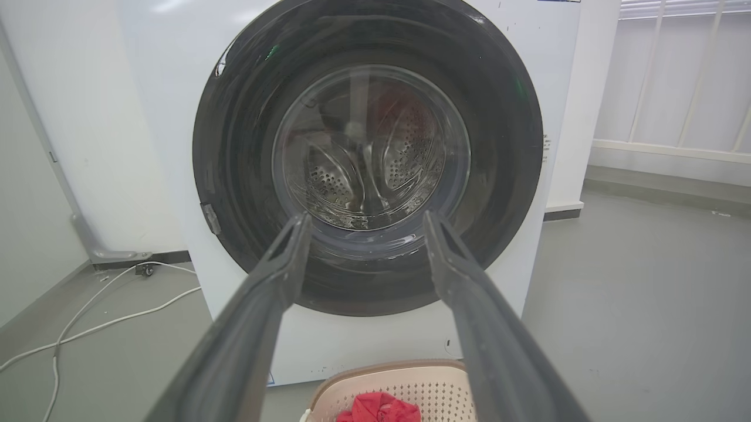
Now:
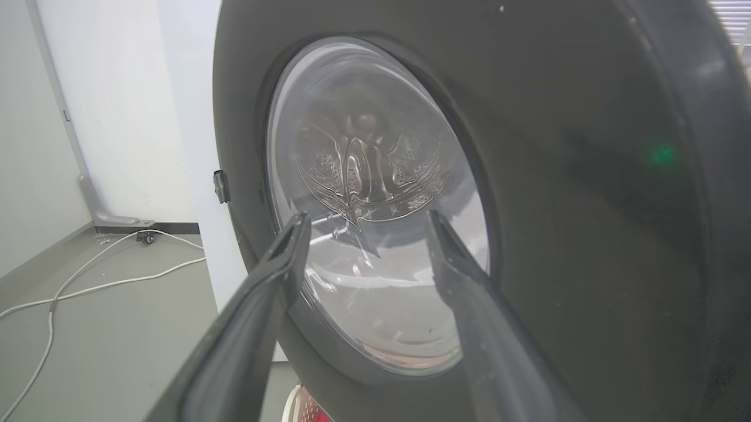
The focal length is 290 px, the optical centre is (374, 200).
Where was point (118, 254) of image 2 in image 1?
[118, 289]
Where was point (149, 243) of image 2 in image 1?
[149, 275]
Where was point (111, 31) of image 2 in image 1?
[89, 69]
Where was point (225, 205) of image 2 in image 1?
[217, 236]
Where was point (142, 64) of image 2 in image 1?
[124, 98]
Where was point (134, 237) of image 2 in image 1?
[133, 270]
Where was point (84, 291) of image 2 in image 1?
[88, 331]
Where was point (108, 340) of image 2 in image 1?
[116, 380]
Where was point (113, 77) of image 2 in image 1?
[96, 114]
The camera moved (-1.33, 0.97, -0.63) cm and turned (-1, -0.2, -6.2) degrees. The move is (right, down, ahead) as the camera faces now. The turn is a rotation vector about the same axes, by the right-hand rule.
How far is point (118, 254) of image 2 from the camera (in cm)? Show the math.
Same point in image 1: (118, 289)
Lens distortion: too large to triangulate
Depth by eye ≈ 99.8 cm
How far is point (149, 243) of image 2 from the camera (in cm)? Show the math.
Same point in image 1: (149, 275)
Lens distortion: small
With the camera's turn undone = (149, 275) rotated by (1, 0.2, 6.2) degrees = (145, 245)
Shift in x = 145 − 149 = -4 px, too small to triangulate
Depth by eye ≈ 106.2 cm
